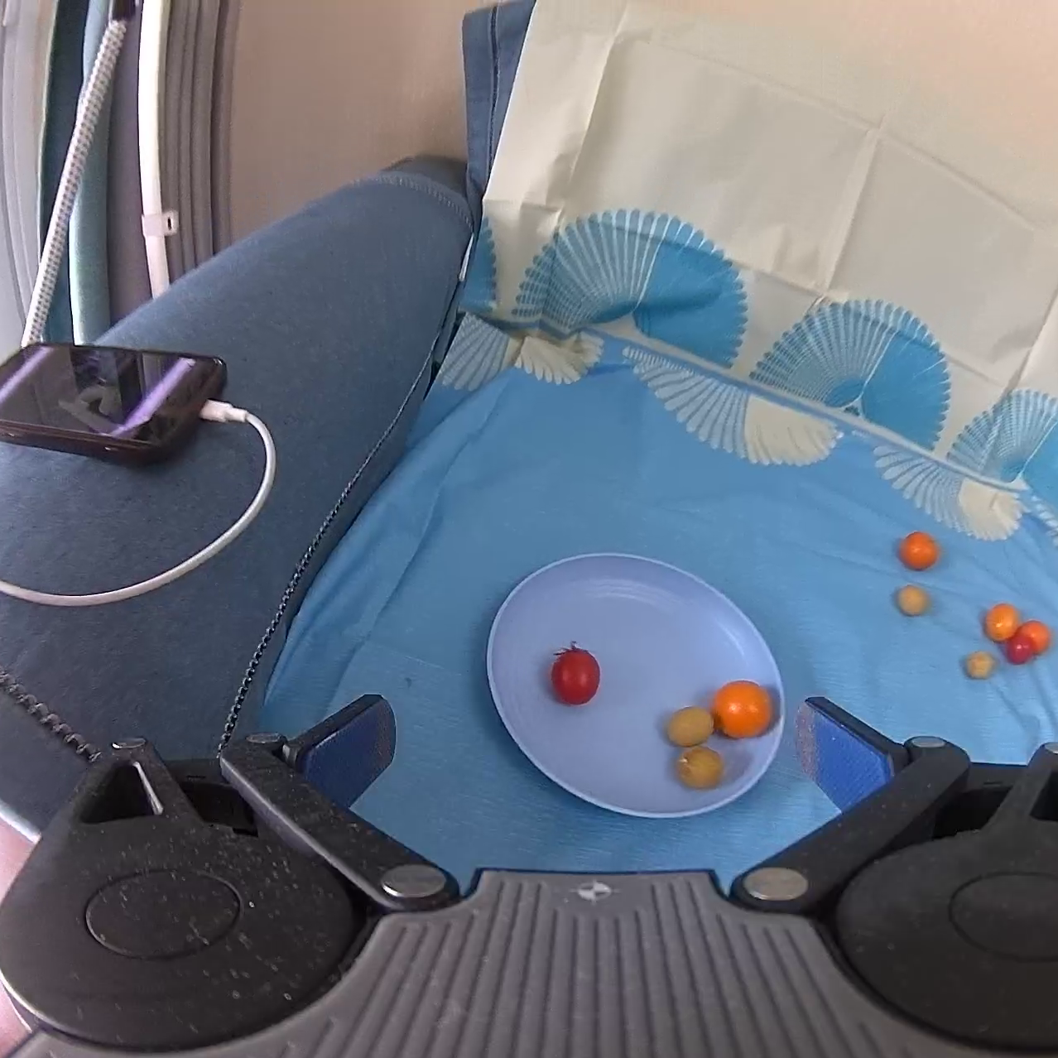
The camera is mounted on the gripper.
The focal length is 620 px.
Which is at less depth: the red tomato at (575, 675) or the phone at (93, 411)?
phone
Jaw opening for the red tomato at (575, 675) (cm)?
3.0
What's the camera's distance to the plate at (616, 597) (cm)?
43.2
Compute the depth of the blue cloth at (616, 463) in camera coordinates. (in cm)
54.5
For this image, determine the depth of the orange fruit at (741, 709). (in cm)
36.4
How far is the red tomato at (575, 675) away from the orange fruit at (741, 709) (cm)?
10.4
